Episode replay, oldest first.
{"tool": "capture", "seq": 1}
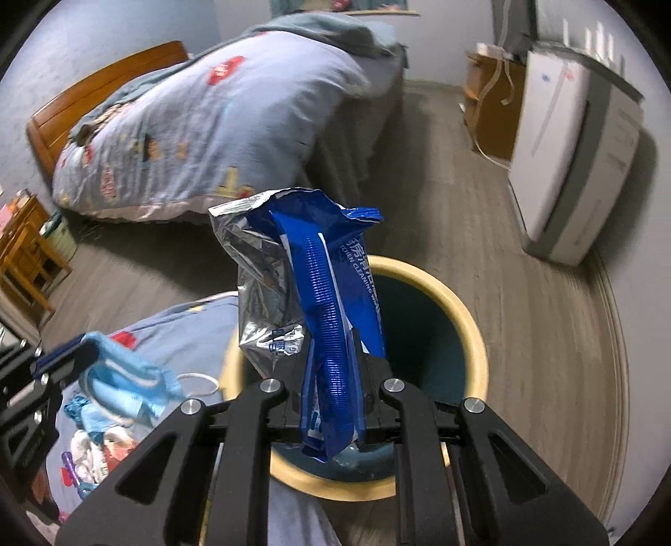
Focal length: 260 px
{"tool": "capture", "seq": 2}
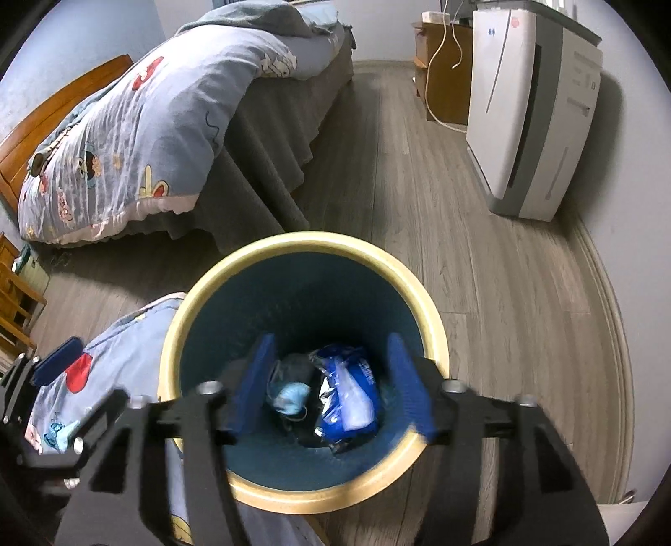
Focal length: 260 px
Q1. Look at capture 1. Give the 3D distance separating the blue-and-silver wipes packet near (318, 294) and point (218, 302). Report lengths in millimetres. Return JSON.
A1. {"value_mm": 264}

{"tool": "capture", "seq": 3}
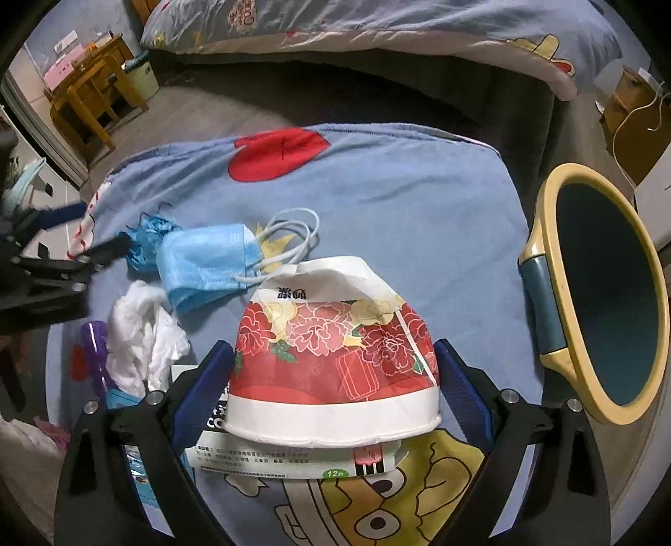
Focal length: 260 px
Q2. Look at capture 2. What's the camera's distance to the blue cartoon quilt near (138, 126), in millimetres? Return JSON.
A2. {"value_mm": 221}

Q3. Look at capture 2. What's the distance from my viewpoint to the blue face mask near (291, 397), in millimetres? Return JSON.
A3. {"value_mm": 340}

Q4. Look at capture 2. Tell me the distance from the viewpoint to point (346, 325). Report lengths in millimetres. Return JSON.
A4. {"value_mm": 366}

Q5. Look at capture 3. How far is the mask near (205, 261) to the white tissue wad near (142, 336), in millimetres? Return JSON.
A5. {"value_mm": 74}

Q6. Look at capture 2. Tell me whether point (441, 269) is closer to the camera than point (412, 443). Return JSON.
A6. {"value": false}

